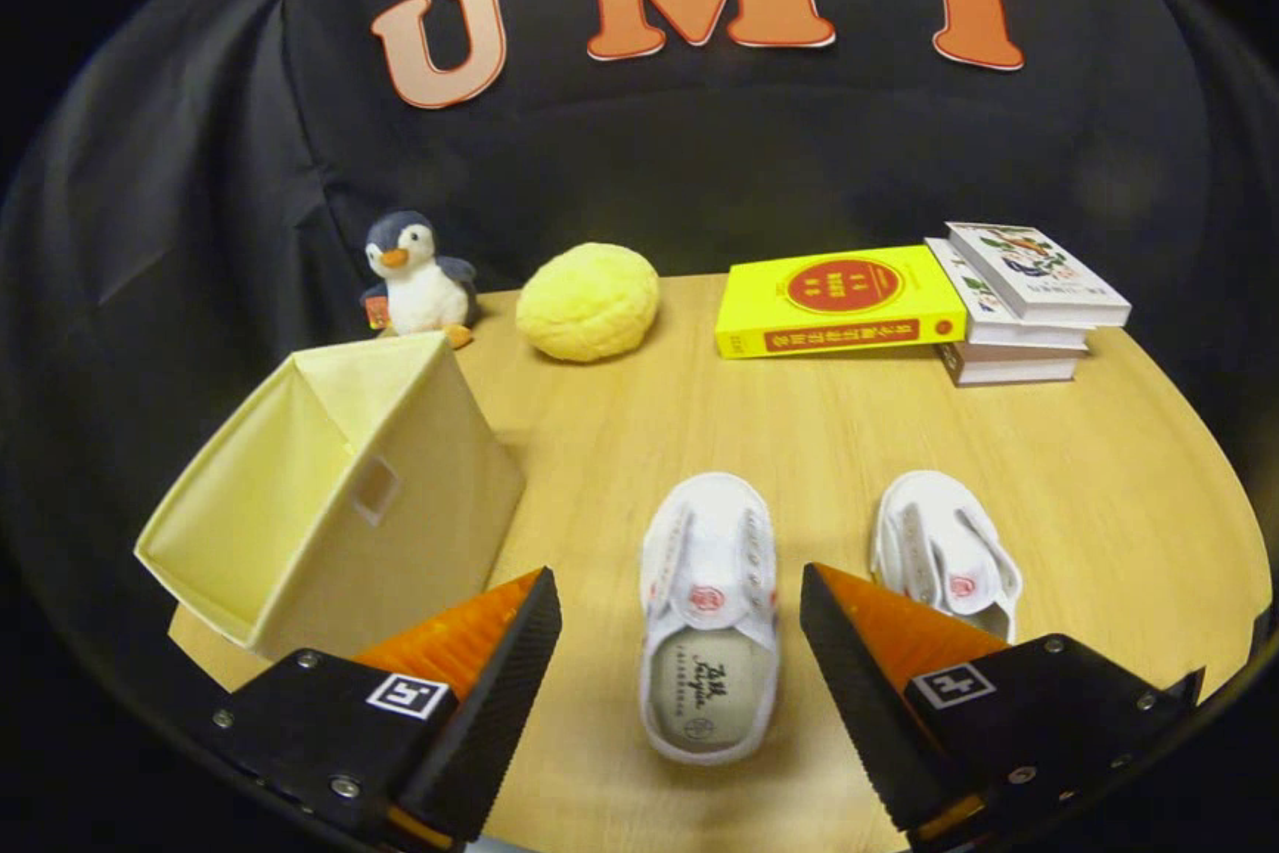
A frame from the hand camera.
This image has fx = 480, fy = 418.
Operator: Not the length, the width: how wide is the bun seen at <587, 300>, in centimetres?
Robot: 16.3 cm
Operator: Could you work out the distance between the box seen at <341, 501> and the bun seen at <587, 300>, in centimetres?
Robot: 36.4 cm
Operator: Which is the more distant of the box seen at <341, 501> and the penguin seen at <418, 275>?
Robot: the penguin
